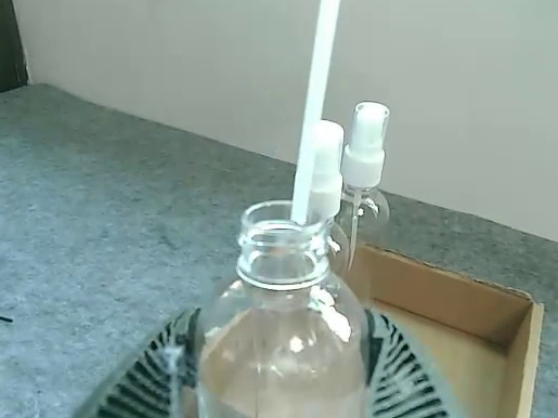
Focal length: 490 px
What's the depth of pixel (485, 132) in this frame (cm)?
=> roughly 41.6 cm
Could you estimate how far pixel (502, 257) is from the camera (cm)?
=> roughly 39.5 cm
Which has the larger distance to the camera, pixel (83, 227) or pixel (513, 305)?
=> pixel (83, 227)
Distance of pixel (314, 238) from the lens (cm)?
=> roughly 9.2 cm
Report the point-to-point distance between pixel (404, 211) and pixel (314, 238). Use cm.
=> roughly 37.6 cm
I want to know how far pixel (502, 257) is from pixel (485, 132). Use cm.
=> roughly 10.7 cm
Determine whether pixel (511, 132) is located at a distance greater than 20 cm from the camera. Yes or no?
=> yes
